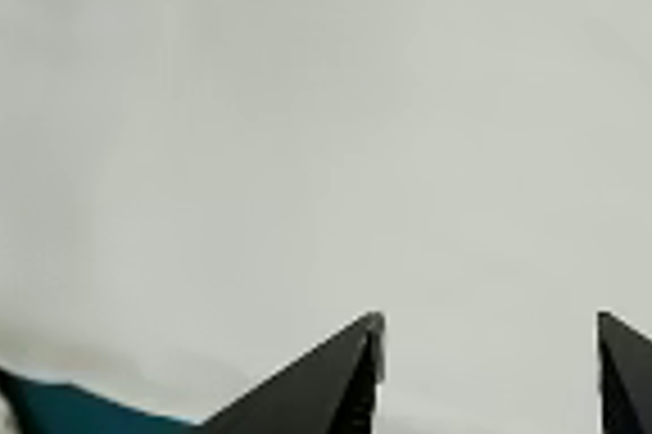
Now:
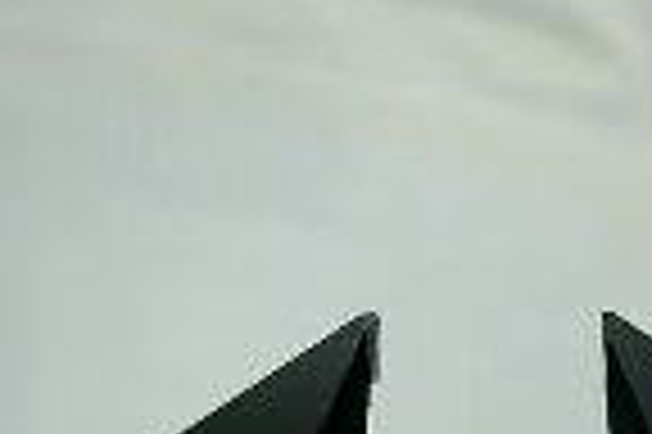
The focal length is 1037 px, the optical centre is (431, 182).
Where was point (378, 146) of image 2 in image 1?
[537, 246]
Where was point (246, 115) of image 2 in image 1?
[408, 192]
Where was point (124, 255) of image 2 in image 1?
[259, 303]
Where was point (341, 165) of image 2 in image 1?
[497, 256]
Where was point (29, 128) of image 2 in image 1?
[183, 165]
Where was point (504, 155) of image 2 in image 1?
out of view
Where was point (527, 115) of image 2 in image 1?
out of view
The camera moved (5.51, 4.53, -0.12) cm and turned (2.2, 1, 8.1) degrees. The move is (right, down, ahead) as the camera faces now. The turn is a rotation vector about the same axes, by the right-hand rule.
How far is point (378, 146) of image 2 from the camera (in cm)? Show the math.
Match in image 1: (537, 246)
Lens distortion: small
With the camera's turn undone = (537, 246) rotated by (-2.2, -1, -8.1) degrees = (530, 271)
Disparity in x = 530 - 378 = 152 px
Pixels from centre = 530 - 431 = 99 px
Depth = (focal length * move right - pixels from centre * move ahead) / disparity = (1037 * 5.51 - 99 * (-0.12)) / 152 = (5713.87 - (-11.88)) / 152 = 5725.75 / 152 = 37.7 cm
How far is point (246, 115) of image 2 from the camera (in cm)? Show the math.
Match in image 1: (408, 192)
Lens distortion: small
With the camera's turn undone = (408, 192) rotated by (-2.2, -1, -8.1) degrees = (394, 236)
Disparity in x = 394 - 246 = 148 px
Pixels from centre = 394 - 431 = -37 px
Depth = (focal length * move right - pixels from centre * move ahead) / disparity = (1037 * 5.51 - (-37) * (-0.12)) / 148 = (5713.87 - 4.44) / 148 = 5709.43 / 148 = 38.6 cm
